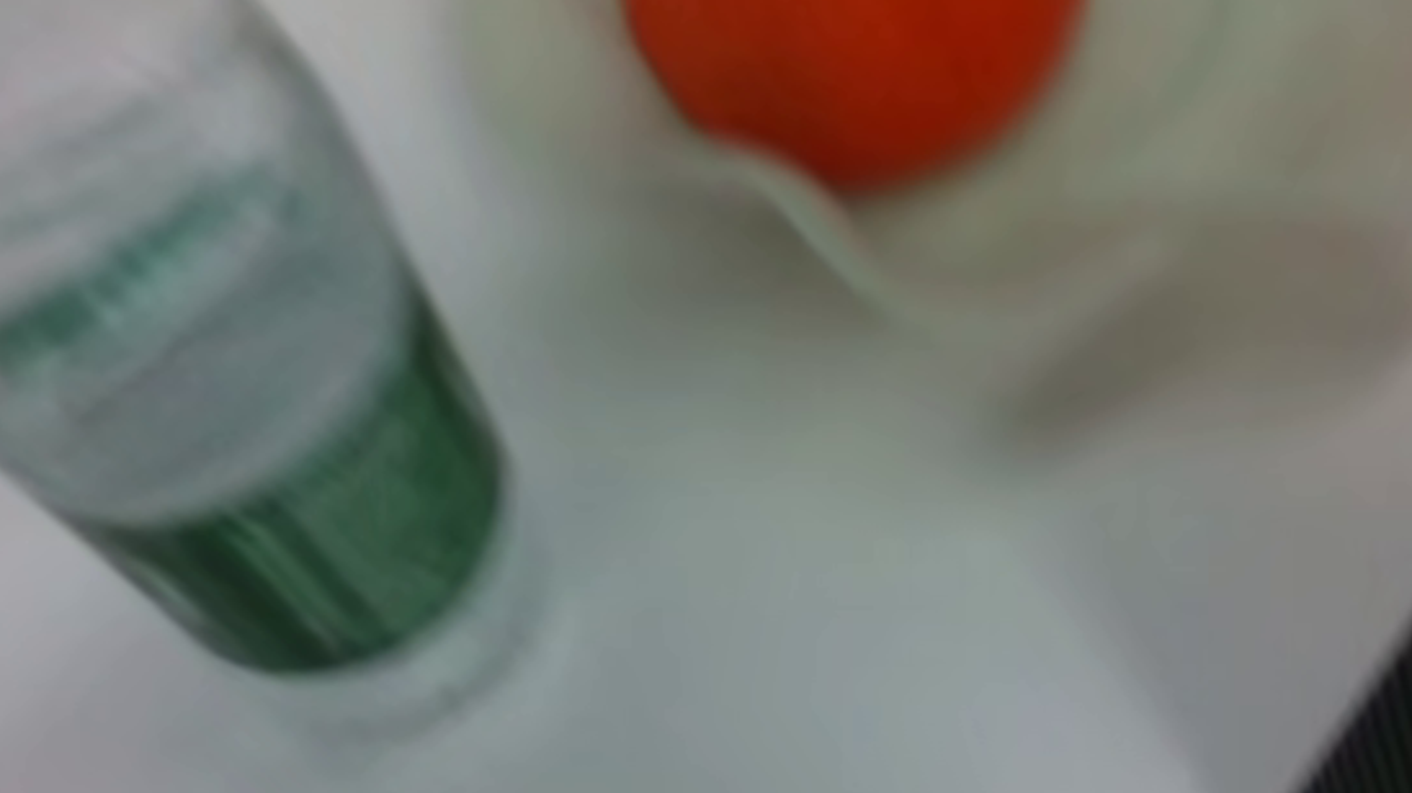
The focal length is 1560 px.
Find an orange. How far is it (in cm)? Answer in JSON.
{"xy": [856, 11], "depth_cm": 25.7}
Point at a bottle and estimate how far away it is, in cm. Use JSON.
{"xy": [228, 372], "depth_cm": 17.5}
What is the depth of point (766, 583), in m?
0.26
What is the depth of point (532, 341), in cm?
29.2
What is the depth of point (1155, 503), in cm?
26.2
